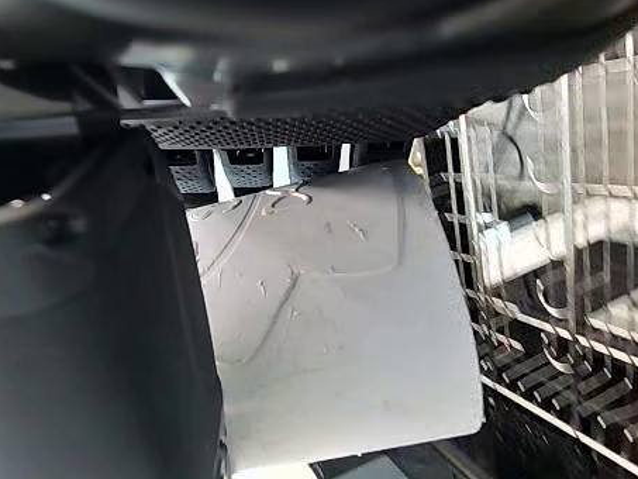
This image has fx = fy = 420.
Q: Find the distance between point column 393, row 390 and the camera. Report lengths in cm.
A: 8.1 cm
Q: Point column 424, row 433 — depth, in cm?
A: 8.7 cm
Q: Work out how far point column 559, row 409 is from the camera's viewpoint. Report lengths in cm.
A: 38.2 cm
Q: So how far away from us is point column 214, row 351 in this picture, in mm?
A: 77 mm
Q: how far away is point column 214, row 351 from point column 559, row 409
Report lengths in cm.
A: 40.2 cm
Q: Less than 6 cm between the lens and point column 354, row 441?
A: no
